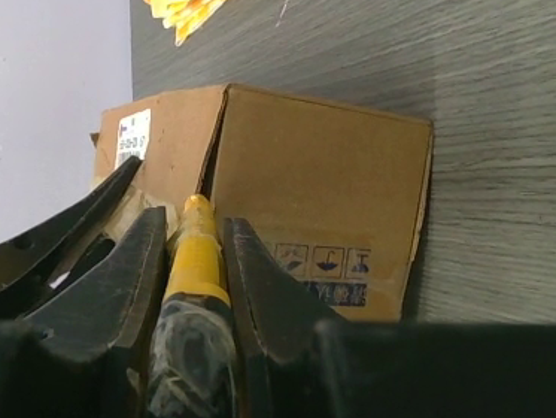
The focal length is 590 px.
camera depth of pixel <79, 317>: 8 centimeters
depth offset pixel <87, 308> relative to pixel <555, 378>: 5 centimeters
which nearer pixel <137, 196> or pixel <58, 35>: Pixel <137, 196>
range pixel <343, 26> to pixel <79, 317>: 24 centimeters
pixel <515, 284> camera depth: 21 centimeters
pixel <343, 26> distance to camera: 29 centimeters
